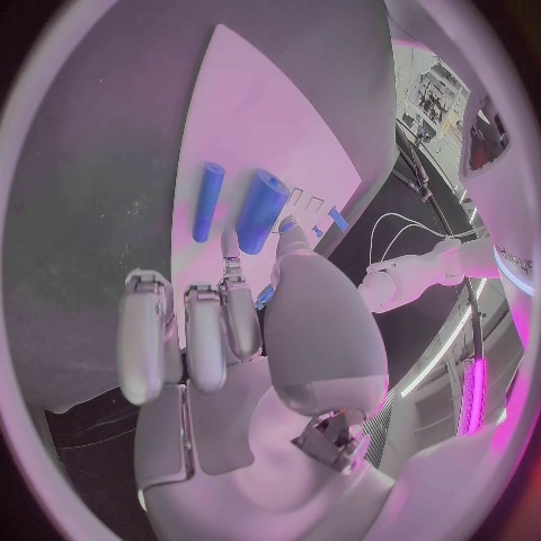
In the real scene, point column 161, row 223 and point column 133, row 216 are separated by 2.3 cm, point to point.
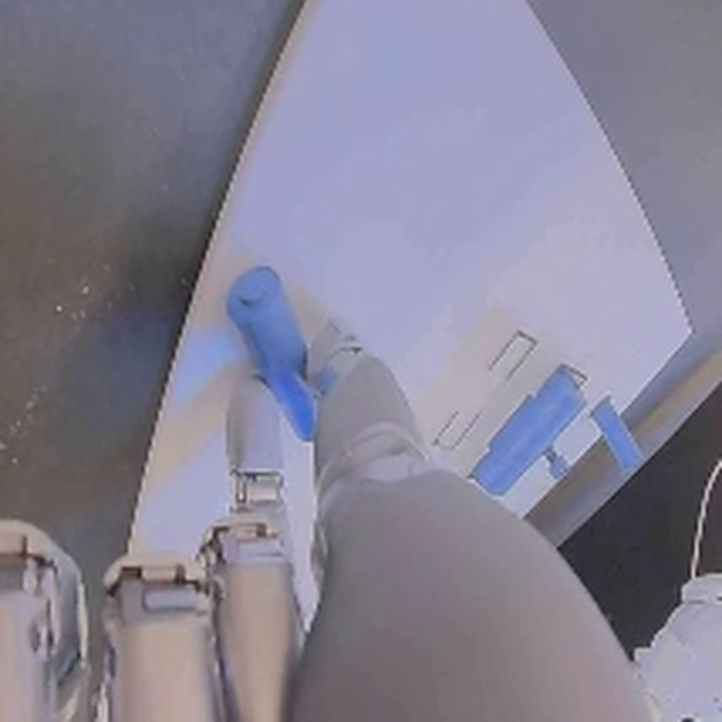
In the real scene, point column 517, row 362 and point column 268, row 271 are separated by 11.3 cm, point to point.
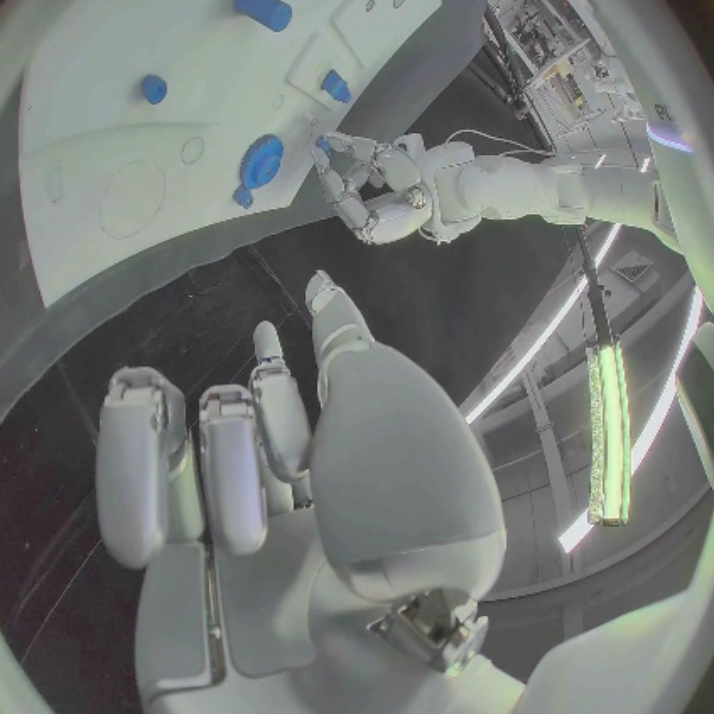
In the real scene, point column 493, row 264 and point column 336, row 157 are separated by 68.6 cm, point to point.
